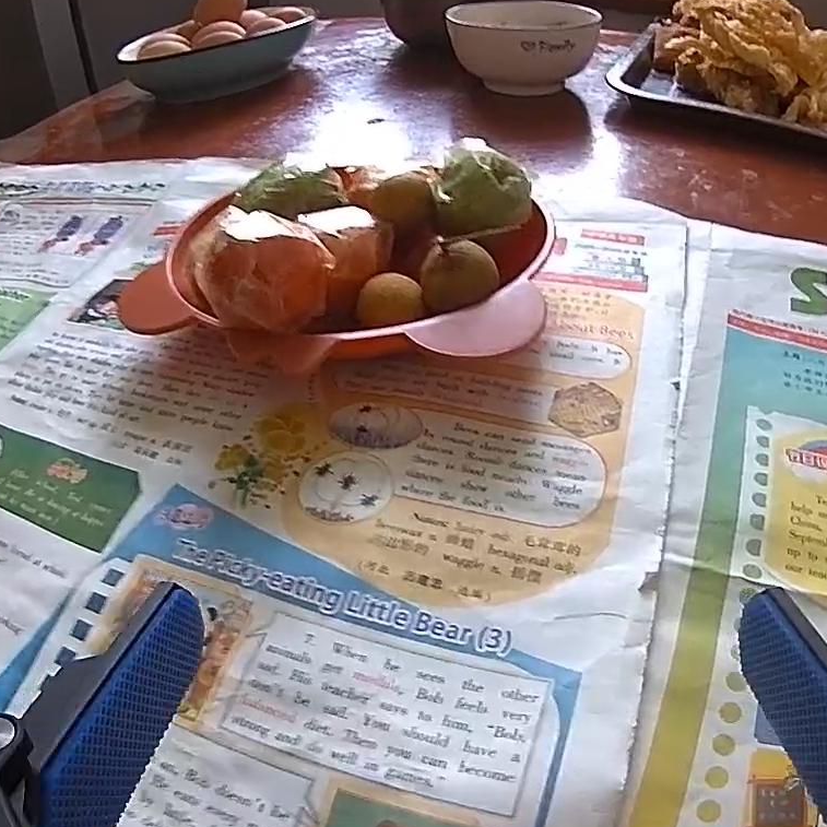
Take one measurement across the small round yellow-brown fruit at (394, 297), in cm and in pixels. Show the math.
True size ≈ 2.3 cm
Endpoints: (355, 304), (422, 293)
Size in pixels = √((422 - 355)² + (304 - 293)²) = 68 px
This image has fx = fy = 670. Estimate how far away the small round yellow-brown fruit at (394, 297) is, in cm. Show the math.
Distance = focal length · true size / size in pixels = 670 · 2.3 / 68 = 22.7 cm
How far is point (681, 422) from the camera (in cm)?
21.0
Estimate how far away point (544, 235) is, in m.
0.243
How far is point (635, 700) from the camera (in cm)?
14.5
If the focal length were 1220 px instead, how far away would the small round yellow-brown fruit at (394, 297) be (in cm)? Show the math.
Distance = focal length · true size / size in pixels = 1220 · 2.3 / 68 = 41.3 cm
